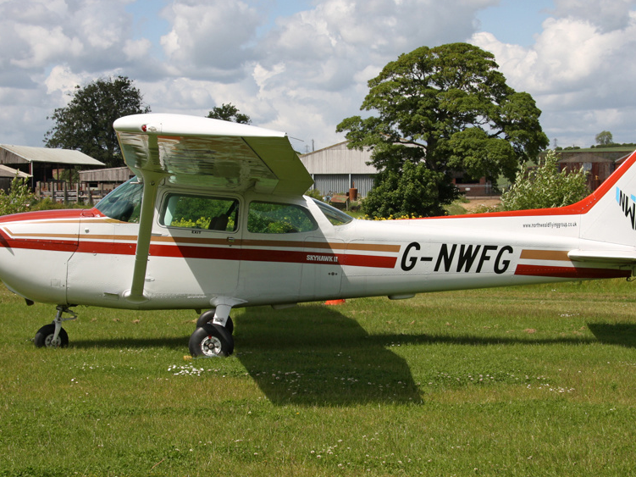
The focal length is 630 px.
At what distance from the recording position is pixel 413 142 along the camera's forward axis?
37.4 m

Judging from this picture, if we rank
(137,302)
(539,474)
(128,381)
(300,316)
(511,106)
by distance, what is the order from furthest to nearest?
(511,106) > (300,316) > (137,302) > (128,381) > (539,474)

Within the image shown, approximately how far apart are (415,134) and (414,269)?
29860 millimetres

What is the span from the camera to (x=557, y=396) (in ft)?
20.4

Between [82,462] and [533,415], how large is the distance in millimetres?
3787

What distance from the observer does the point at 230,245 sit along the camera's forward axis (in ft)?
26.5

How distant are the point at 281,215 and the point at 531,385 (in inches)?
146

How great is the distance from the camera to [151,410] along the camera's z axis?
5.70 m

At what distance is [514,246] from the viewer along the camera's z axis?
27.8 ft

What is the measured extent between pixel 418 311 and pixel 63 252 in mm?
6428

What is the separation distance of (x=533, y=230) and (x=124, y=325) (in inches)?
253

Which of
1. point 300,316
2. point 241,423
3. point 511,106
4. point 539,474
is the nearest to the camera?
point 539,474

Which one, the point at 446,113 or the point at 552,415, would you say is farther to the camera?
the point at 446,113

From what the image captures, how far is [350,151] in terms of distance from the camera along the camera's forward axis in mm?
63010

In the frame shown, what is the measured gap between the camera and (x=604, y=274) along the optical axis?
8.56m

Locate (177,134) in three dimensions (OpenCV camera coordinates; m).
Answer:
(-1.16, -0.86, 5.26)

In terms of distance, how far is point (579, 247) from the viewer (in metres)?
8.58

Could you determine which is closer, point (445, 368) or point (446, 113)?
point (445, 368)

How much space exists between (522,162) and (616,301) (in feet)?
82.0

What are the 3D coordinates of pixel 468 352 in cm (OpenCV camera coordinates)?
(198, 149, 821)

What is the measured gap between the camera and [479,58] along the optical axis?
123 feet

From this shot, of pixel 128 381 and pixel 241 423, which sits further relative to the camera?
pixel 128 381

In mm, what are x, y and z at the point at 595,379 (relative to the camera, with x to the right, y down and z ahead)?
(3067, 1551, 6827)
